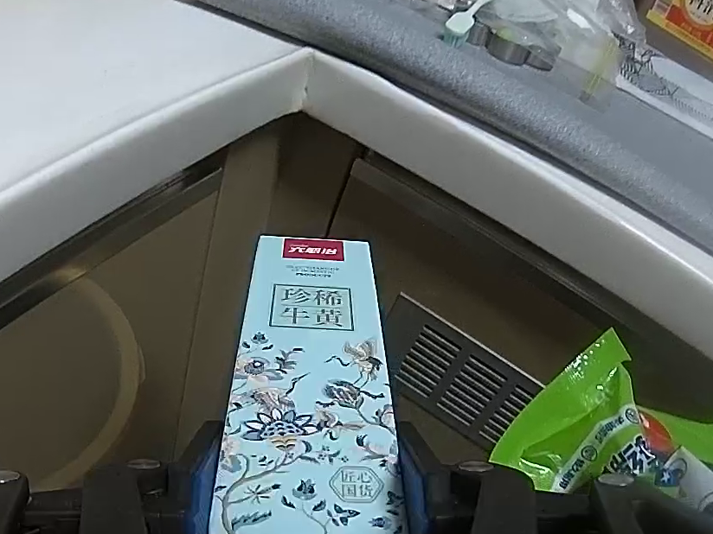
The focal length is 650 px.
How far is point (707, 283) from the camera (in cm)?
28.6
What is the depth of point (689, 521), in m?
0.080
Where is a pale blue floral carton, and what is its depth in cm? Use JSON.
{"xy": [308, 520], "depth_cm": 11.6}
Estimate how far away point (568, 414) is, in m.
0.201
